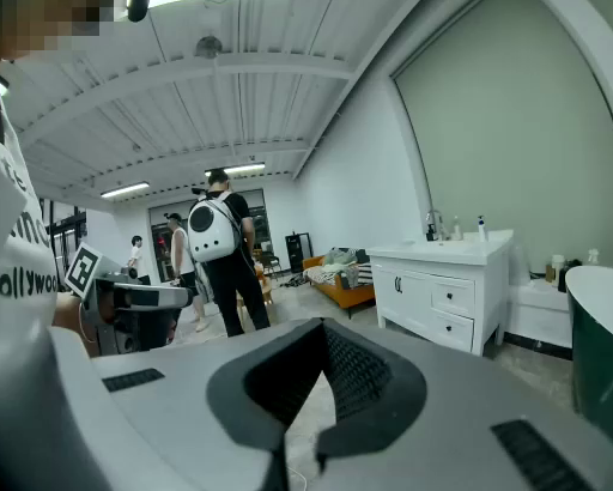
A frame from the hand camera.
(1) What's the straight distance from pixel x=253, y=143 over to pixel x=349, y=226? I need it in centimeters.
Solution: Roughly 239.9 centimeters.
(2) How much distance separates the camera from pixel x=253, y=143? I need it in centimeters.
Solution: I'd say 309.3 centimeters.
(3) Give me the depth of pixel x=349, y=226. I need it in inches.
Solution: The depth is 110.2 inches.
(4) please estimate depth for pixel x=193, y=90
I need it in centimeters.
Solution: 150.6 centimeters or so.
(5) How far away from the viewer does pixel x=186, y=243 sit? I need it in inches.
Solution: 97.3 inches from the camera.
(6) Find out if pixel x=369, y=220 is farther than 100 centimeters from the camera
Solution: yes
